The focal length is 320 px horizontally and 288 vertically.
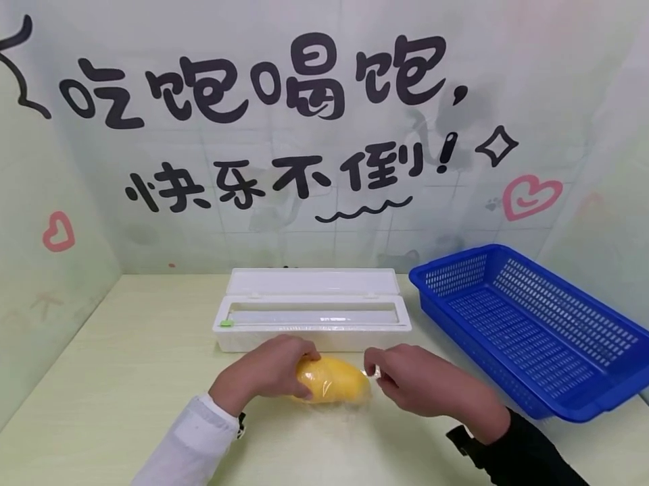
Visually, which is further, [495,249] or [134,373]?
[495,249]

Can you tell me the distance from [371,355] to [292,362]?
108 mm

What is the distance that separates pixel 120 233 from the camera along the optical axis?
2.252 ft

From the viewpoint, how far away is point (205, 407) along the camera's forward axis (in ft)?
1.25

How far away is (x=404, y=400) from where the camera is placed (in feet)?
1.24

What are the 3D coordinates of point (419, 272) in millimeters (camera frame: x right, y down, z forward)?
(185, 64, 633)

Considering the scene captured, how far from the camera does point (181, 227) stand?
0.68m

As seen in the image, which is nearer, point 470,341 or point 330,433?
point 330,433

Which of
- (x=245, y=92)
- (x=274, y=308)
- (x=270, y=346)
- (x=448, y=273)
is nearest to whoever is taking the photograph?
(x=270, y=346)

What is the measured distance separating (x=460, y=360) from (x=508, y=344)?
0.11 m

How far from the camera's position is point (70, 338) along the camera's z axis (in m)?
0.61

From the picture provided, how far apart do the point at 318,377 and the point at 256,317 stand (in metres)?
0.17

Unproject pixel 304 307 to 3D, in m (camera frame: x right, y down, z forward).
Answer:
(-0.038, 0.134, 0.608)

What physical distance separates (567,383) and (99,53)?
93.6 cm

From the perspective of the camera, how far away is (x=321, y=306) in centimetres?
60.7

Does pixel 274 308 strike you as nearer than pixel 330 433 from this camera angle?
No

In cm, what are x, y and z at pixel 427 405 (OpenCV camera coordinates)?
(11.3, 19.8, 35.8)

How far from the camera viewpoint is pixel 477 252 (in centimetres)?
69.5

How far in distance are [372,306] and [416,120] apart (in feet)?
1.23

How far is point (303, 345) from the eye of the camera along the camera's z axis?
47.6cm

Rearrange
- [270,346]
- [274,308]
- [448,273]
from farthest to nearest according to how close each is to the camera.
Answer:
[448,273], [274,308], [270,346]

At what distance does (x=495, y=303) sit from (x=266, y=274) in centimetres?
50.0

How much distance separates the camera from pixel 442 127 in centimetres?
57.0
